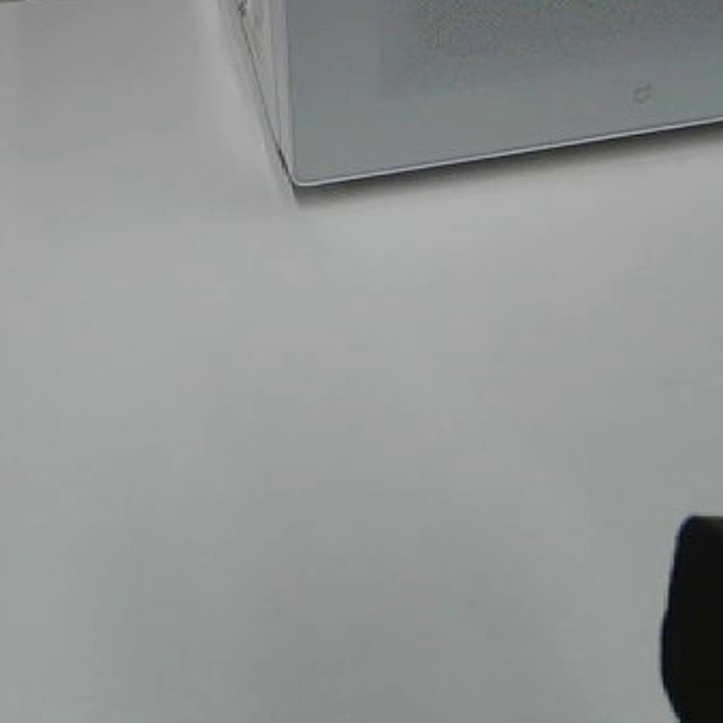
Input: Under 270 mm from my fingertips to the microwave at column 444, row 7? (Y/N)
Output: N
